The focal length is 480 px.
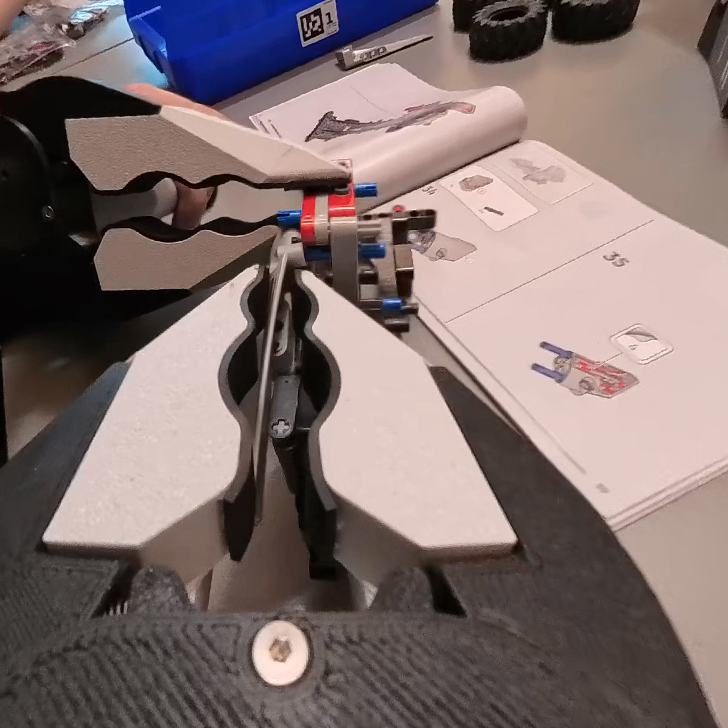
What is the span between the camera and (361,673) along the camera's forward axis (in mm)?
52

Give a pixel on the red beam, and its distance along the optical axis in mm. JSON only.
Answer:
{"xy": [312, 219], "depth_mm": 141}

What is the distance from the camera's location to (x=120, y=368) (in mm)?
87

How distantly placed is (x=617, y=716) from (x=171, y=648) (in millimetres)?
43

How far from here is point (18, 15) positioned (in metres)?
0.789

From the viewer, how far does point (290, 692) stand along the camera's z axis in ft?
0.163

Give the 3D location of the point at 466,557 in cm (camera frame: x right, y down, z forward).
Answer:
(1.2, 2.5, 6.9)

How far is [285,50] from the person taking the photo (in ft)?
1.382

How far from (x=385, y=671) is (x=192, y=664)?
19 millimetres

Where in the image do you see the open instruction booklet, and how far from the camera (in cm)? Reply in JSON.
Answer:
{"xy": [639, 332], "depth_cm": 21.7}

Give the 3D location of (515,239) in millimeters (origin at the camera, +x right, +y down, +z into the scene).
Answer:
(74, -66, 258)

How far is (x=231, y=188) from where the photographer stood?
323mm

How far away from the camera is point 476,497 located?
7.6 cm

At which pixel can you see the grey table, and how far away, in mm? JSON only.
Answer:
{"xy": [608, 101], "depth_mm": 321}

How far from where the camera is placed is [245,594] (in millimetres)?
173

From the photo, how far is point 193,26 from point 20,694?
1.505 feet
